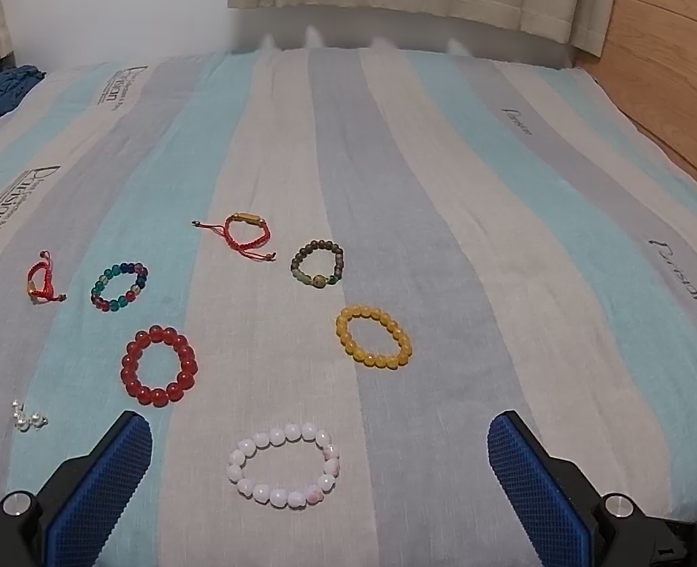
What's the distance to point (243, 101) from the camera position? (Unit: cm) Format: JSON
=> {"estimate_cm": 85.4}
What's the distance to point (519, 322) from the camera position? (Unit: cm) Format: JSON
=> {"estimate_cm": 39.3}
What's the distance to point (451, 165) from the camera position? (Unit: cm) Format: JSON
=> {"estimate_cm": 65.6}
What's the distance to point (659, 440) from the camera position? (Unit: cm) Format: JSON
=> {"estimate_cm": 29.2}
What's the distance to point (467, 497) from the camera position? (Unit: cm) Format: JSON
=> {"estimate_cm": 26.2}
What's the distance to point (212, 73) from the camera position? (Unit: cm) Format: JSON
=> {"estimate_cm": 98.9}
